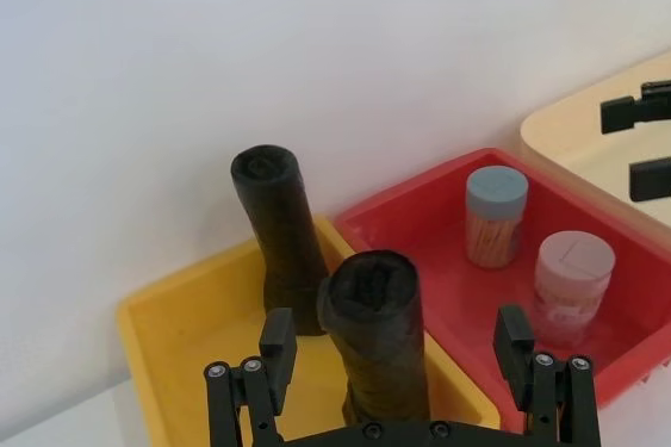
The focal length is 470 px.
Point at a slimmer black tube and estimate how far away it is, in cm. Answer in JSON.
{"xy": [277, 230], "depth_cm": 31.6}
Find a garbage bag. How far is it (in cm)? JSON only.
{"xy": [379, 362], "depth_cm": 21.9}
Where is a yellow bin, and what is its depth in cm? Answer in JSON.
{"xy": [168, 351], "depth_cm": 37.9}
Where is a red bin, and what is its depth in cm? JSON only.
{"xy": [650, 284], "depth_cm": 34.5}
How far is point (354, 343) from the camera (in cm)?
21.1
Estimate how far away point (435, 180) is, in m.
0.439
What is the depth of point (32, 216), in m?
0.282
